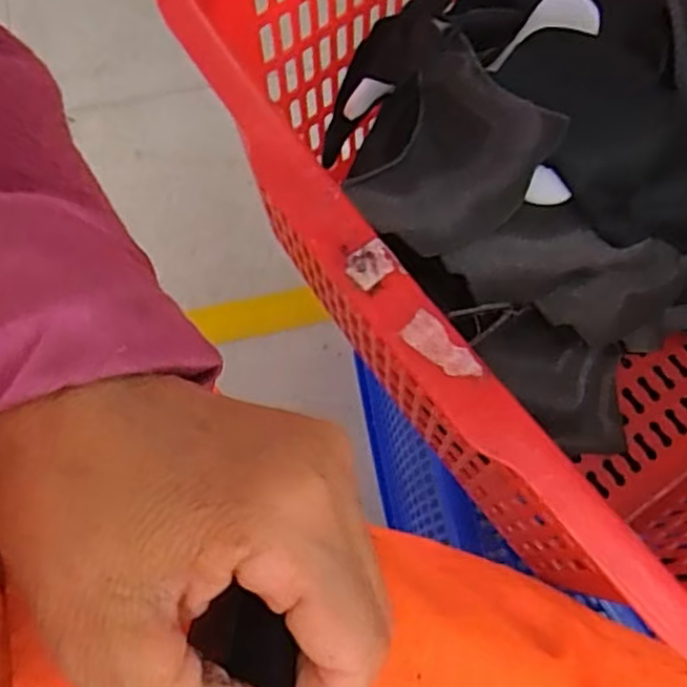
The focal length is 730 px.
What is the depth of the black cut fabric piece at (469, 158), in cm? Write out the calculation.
Edges: (487, 74), (375, 228)
Actual size ≈ 11.4 cm
Apparent size = √((487 − 375)² + (228 − 74)²) = 190 px
Depth = focal length × actual size / apparent size = 730 × 11.4 / 190 = 43.8 cm
